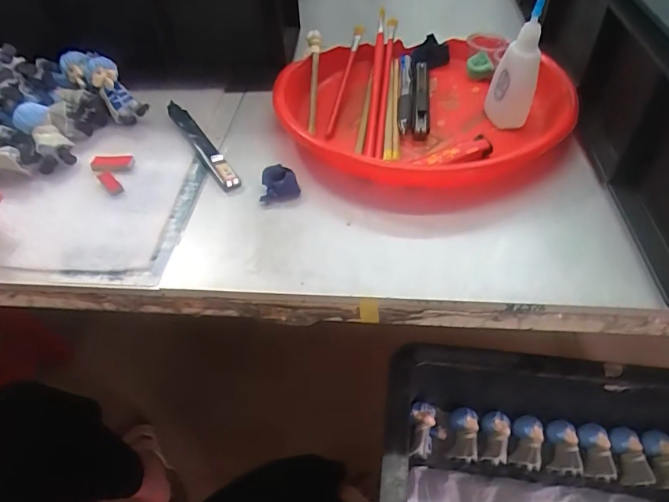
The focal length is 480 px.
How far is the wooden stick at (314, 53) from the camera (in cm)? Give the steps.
Opposite edges: (314, 30), (314, 133)
Actual span across the view ≈ 10.7 cm
Span in the image = 133 − 30 = 103 px
Depth = focal length × actual span ÷ span in the image = 480 × 10.7 ÷ 103 = 49.9 cm
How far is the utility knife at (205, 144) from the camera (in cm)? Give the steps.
Opposite edges: (170, 101), (235, 189)
Actual span across the view ≈ 9.6 cm
Span in the image = √((235 − 170)² + (189 − 101)²) = 109 px
Depth = focal length × actual span ÷ span in the image = 480 × 9.6 ÷ 109 = 42.3 cm
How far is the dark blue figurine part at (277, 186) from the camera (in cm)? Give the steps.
Opposite edges: (262, 183), (298, 184)
Actual span across the view ≈ 2.8 cm
Span in the image = √((298 − 262)² + (184 − 183)²) = 36 px
Depth = focal length × actual span ÷ span in the image = 480 × 2.8 ÷ 36 = 37.3 cm
